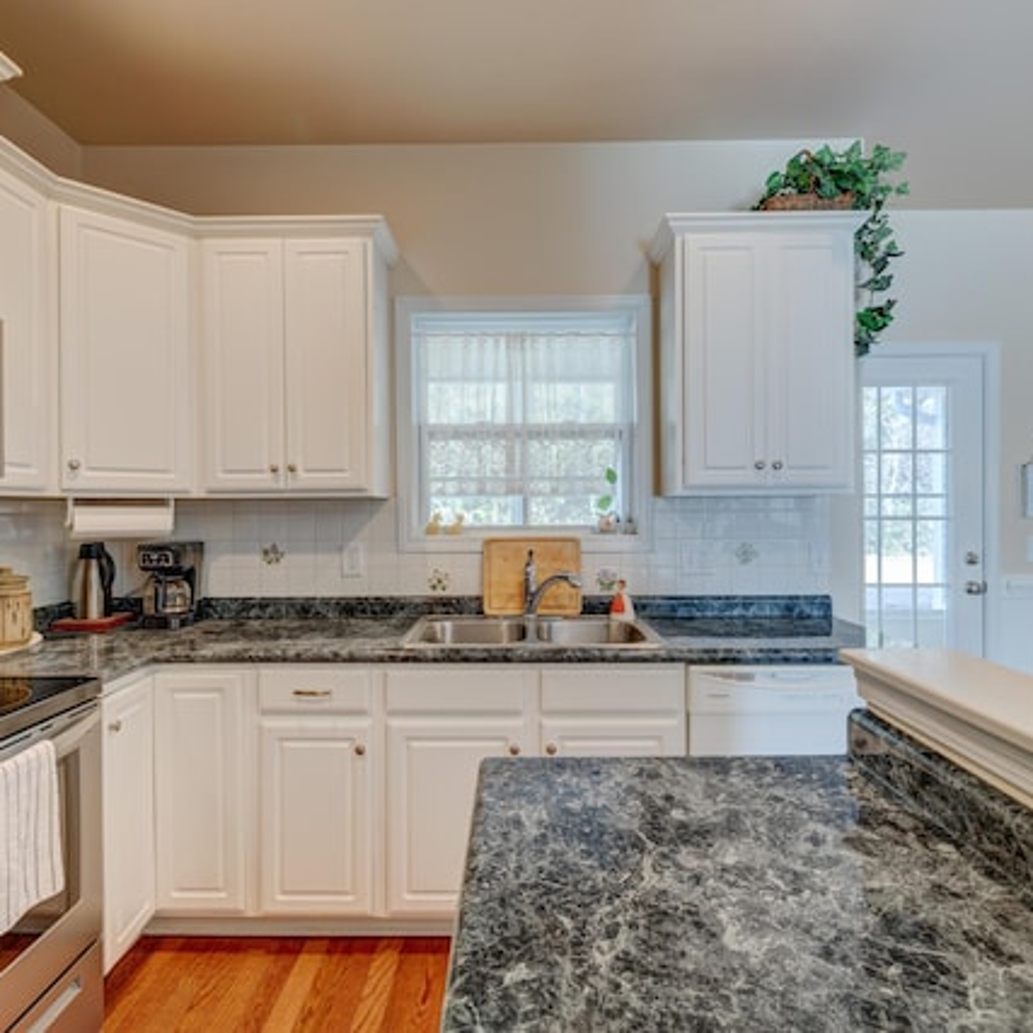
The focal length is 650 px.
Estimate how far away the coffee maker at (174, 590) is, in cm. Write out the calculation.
Edge pixels: (170, 541), (170, 628)
True span ≈ 33.3 cm
Span in the image = 628 − 541 = 87 px
Distance from the camera = focal length × true span ÷ span in the image = 650 × 33.3 ÷ 87 = 248.8 cm
